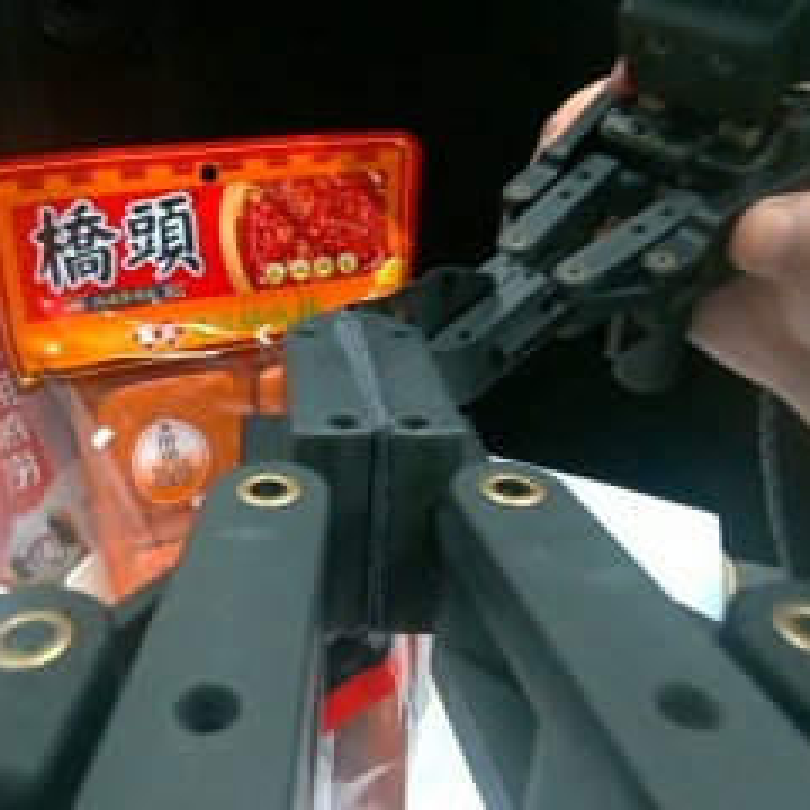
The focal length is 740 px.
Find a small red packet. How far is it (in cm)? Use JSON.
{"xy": [167, 248], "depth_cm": 29.9}
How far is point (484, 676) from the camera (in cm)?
7.7
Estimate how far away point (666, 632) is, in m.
0.057
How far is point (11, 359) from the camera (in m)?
0.285
